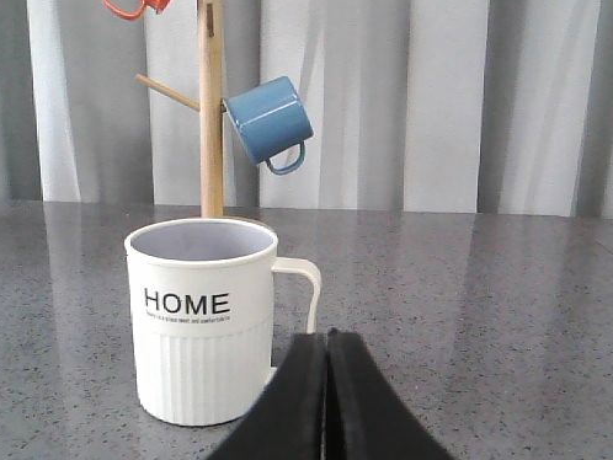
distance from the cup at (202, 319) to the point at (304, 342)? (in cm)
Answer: roughly 21.4 cm
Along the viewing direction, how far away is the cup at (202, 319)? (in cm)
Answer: Looks like 31.3 cm.
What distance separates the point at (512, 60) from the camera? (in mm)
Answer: Roughly 741 mm from the viewpoint.
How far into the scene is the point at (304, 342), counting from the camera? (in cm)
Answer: Roughly 10.7 cm from the viewpoint.
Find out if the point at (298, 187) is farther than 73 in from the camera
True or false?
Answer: False
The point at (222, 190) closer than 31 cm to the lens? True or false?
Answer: False
